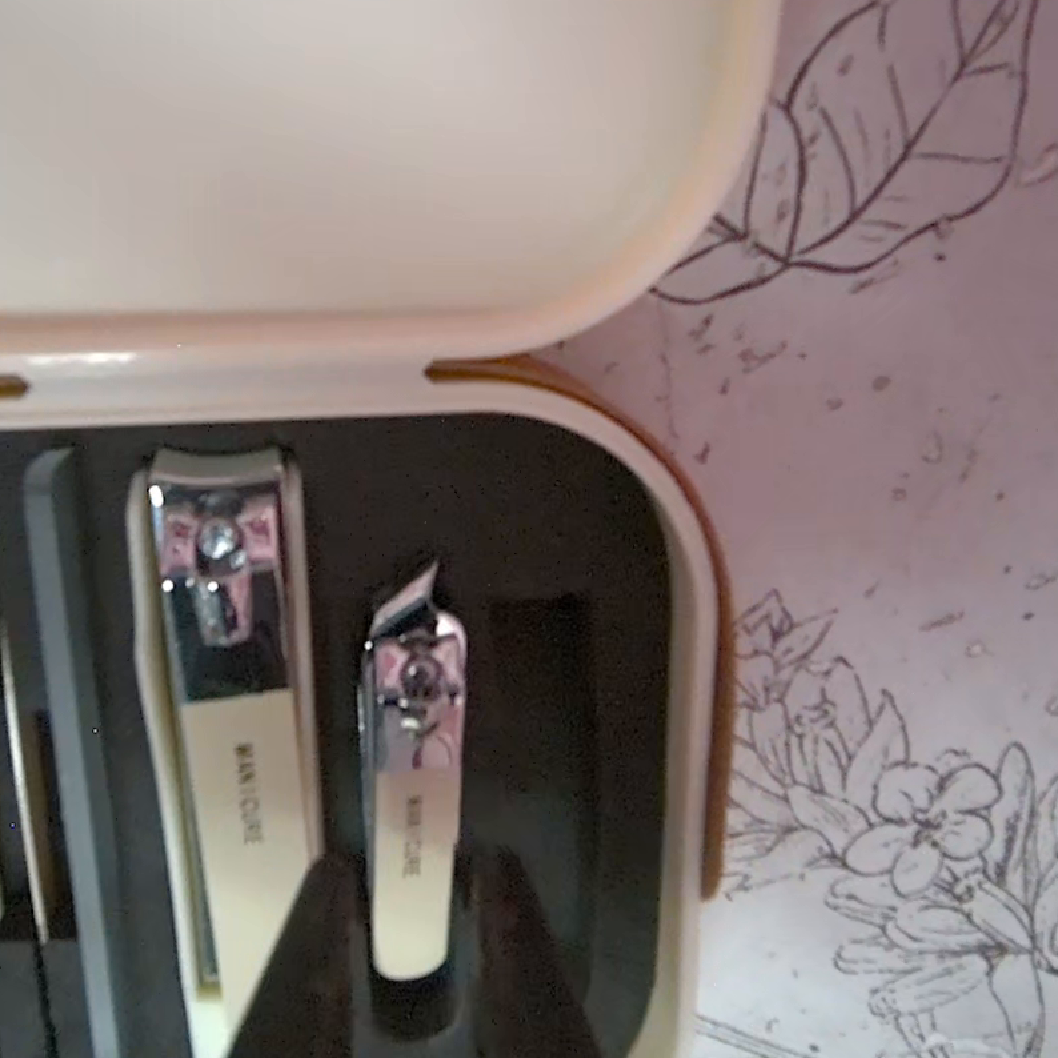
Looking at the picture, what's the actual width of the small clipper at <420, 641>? approx. 1.2 centimetres
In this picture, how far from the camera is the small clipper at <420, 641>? approx. 10.5 centimetres
